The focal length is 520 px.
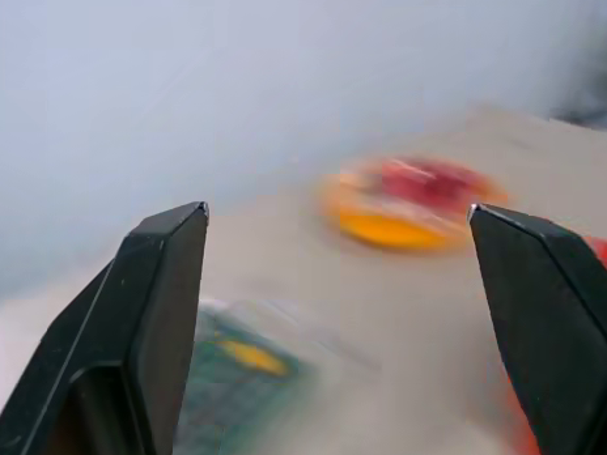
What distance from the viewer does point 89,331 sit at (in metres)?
0.064

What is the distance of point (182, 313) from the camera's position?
0.080 metres

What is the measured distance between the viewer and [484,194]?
0.542 metres

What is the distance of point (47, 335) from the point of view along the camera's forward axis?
2.64 inches

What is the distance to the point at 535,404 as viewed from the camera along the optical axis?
80 millimetres

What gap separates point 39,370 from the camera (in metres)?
0.062

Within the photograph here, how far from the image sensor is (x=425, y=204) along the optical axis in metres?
0.532

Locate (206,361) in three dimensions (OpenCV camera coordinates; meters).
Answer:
(-0.070, 0.096, 0.375)

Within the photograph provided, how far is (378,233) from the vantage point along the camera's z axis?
50.4 cm

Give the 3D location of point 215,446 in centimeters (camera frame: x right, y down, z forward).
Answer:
(-5.5, 13.6, 32.6)

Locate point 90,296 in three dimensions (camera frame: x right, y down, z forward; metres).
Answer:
(-0.029, 0.009, 0.070)

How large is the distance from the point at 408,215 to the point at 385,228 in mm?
30

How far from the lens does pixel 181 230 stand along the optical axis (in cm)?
8.3
